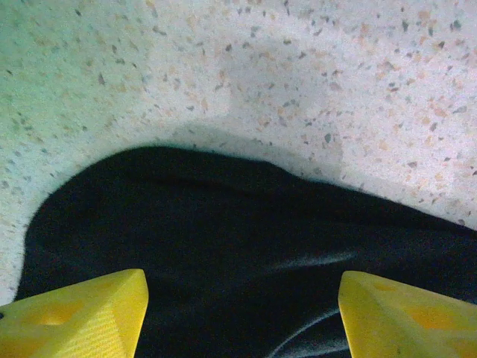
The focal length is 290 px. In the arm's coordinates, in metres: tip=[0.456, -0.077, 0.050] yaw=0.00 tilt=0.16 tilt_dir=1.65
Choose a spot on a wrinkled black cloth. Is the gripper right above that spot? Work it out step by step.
Wrinkled black cloth: pixel (244, 246)
Spot straight below the gripper: (244, 229)
Gap right in the image ≈ 0.000 m
Gap up in the image ≈ -0.008 m
Image right, in the arm's axes = (cos(yaw), sin(yaw)) = (cos(0.00), sin(0.00)) = (1.000, 0.000)
Image up, in the arm's axes = (-sin(yaw), cos(yaw)) = (0.000, 1.000)
Move = gap right × image right + gap up × image up = 0.000 × (1.000, 0.000) + (-0.008) × (0.000, 1.000) = (0.000, -0.008) m
Target = tip + move = (0.456, -0.077) + (0.000, -0.008) = (0.456, -0.085) m
Length of the move = √(0.000² + (-0.008)²) = 0.008 m
Lined up (within 0.02 m)? 0.008 < 0.02, so yes
